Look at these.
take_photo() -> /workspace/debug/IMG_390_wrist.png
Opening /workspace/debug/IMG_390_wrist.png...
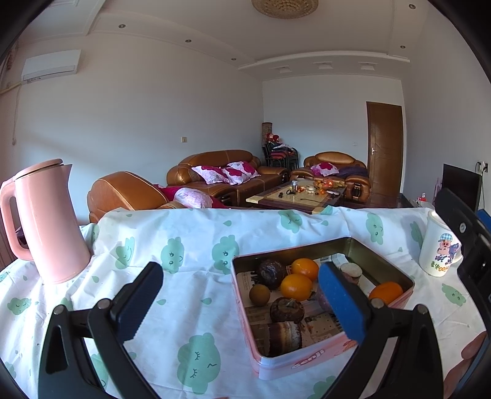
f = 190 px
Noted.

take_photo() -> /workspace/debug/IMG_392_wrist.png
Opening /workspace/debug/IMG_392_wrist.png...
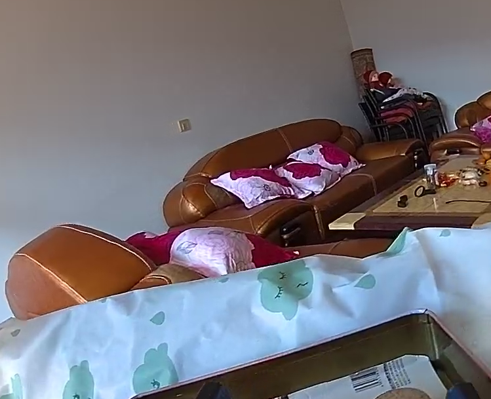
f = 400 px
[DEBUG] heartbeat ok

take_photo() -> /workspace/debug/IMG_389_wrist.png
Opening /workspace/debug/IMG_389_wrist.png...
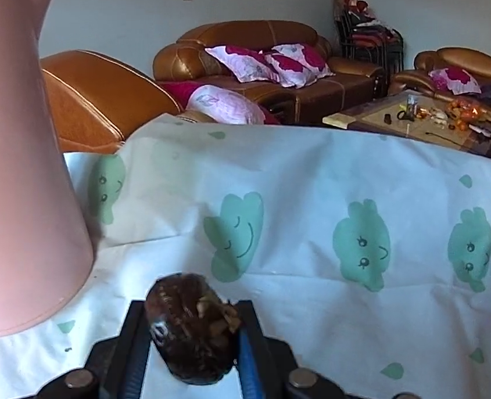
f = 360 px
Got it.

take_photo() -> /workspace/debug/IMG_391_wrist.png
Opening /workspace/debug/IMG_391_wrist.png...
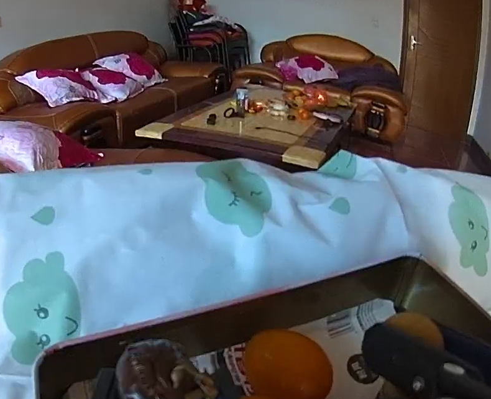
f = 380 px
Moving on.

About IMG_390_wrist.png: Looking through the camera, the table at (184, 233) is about 0.32 metres away.
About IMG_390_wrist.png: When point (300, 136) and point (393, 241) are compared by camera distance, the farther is point (300, 136).
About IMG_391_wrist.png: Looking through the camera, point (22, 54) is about 2.18 metres away.
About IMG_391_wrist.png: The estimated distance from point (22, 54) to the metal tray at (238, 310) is 2.74 metres.
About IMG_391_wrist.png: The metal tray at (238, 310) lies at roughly 0.16 metres from the camera.
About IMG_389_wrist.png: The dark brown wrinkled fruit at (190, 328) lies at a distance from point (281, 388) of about 0.03 metres.
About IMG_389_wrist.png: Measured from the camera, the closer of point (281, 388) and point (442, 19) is point (281, 388).
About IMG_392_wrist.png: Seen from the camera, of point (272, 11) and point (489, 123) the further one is point (272, 11).
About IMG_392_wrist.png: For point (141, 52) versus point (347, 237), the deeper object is point (141, 52).
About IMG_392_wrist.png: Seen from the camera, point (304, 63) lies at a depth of 3.91 metres.
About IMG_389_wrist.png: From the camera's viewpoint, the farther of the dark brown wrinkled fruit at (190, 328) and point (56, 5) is point (56, 5).
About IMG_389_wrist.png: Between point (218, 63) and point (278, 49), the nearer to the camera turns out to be point (218, 63).
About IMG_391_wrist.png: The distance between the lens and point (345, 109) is 2.17 metres.
